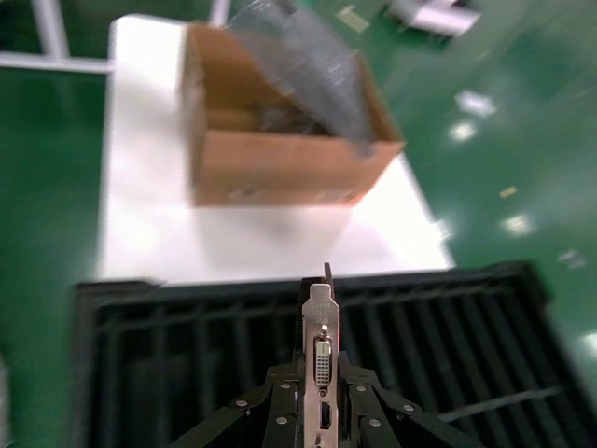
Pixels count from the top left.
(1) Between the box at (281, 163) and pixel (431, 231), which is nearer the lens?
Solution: The box at (281, 163)
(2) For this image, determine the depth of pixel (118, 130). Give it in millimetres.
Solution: 626 mm
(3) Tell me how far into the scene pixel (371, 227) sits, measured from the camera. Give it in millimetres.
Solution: 693 mm
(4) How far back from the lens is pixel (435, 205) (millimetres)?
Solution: 1962 mm
